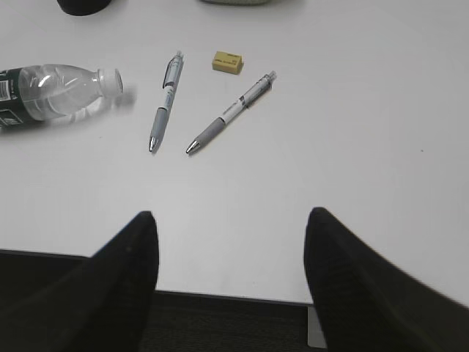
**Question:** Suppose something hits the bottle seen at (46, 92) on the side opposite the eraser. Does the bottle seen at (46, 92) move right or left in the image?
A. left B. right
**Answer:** B.

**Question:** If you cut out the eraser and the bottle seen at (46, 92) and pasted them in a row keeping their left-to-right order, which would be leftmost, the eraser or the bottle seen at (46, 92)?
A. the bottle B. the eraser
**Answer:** A.

